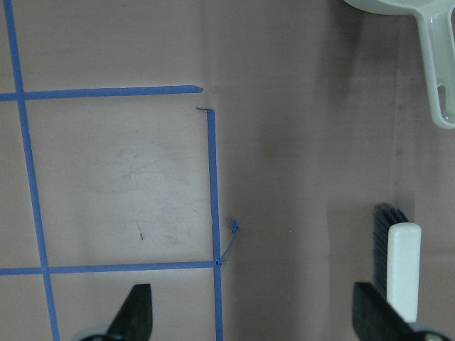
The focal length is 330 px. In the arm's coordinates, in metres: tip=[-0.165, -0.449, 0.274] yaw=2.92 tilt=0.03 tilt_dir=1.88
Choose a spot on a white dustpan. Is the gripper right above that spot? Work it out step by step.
White dustpan: pixel (431, 13)
Going straight down, the gripper lands at: (237, 185)
Offset right in the picture: about 0.209 m
Offset up in the picture: about 0.194 m
Picture right, in the arm's axes = (cos(yaw), sin(yaw)) = (cos(2.92), sin(2.92)) = (-0.976, 0.220)
Picture up, in the arm's axes = (-sin(yaw), cos(yaw)) = (-0.220, -0.976)
Move = offset right * picture right + offset up * picture up = 0.209 * (-0.976, 0.220) + 0.194 * (-0.220, -0.976) = (-0.247, -0.143) m
Goal = tip + move = (-0.165, -0.449) + (-0.247, -0.143) = (-0.412, -0.592) m
Distance to move = sqrt((-0.247)^2 + (-0.143)^2) = 0.285 m
Lined up (within 0.02 m)? 0.285 >= 0.02, so no
